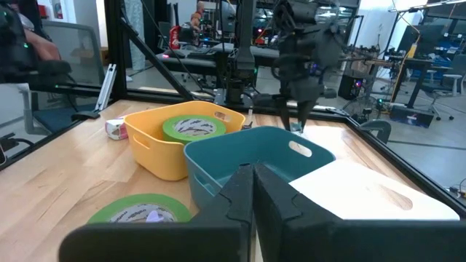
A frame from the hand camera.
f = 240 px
Please say whether the teal bin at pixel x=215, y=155 lies to the right of the robot's hand.
Answer: No
Let me know the depth of the teal bin. No need to be exact. Write numbers in words.
Answer: Thirty-eight centimetres
